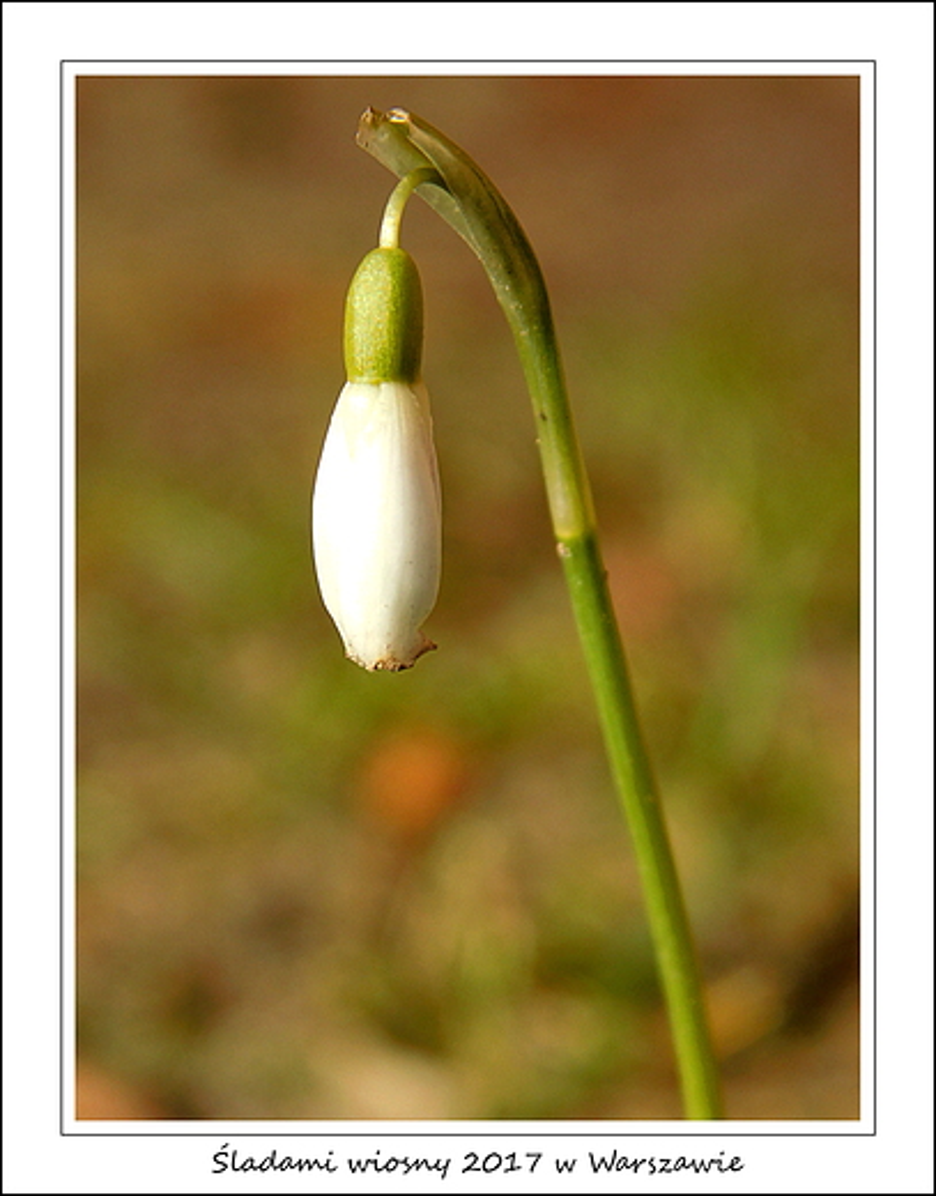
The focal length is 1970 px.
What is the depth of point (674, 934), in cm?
13.4
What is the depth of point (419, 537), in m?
0.12
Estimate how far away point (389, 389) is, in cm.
12.3
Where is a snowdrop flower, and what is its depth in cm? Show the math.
Position in the image: (378, 474)
Edges: (378, 668), (382, 249)
Span in pixels = sqrt((382 - 378)^2 + (668 - 249)^2) = 419 px
Physical span: about 2.6 cm
Depth = focal length * physical span / span in pixels = 1970 * 2.6 / 419 = 12.2 cm
